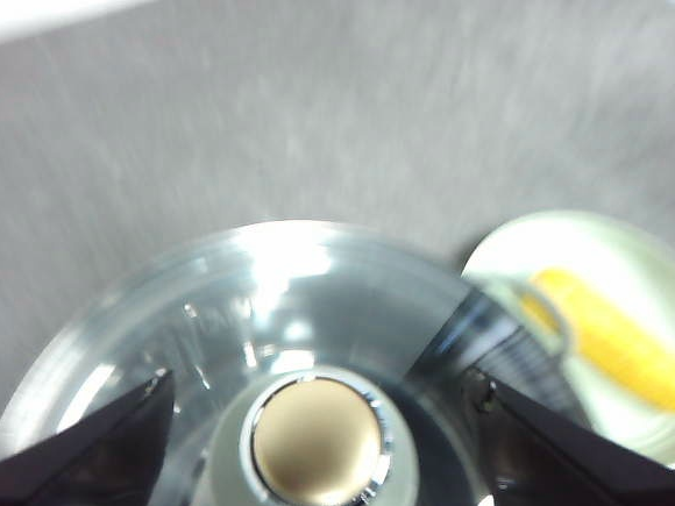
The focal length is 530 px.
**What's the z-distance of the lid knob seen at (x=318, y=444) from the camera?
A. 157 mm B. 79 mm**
A

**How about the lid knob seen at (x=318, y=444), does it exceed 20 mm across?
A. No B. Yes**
B

